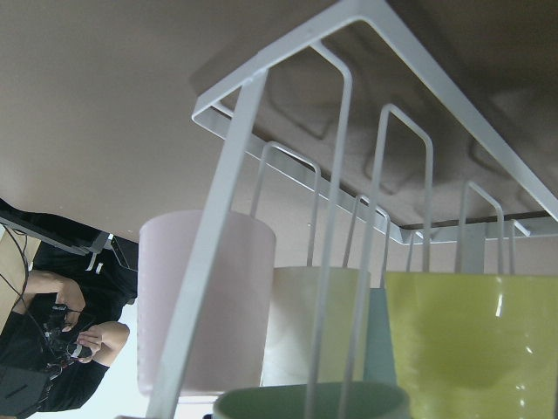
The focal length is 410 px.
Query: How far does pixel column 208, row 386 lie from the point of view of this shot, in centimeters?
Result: 17.3 cm
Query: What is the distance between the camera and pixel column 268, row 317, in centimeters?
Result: 23.8 cm
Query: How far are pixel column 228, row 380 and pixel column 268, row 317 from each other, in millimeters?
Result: 63 mm
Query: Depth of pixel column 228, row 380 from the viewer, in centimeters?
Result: 17.8 cm
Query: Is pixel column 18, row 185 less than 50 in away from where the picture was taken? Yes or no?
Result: yes
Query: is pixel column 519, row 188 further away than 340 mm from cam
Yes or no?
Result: no
